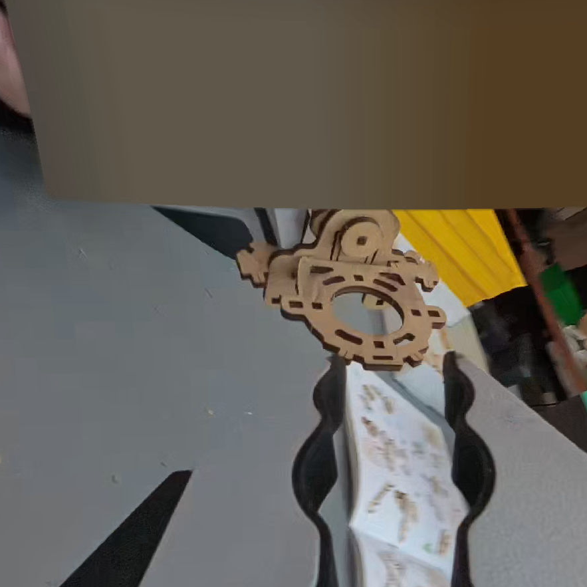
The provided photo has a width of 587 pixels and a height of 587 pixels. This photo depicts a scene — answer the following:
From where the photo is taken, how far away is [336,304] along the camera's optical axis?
0.445m

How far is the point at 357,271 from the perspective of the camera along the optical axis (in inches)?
6.00

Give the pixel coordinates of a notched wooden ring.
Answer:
[358,322]

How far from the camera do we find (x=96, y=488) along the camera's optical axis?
0.207 metres

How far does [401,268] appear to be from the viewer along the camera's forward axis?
0.157 m

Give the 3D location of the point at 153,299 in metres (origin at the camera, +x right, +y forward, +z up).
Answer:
(-0.066, 0.290, -0.007)

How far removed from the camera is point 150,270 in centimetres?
30.2

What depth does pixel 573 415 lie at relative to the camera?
0.415 m

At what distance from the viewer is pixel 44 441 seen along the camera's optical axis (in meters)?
0.204

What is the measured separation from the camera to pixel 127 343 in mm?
261
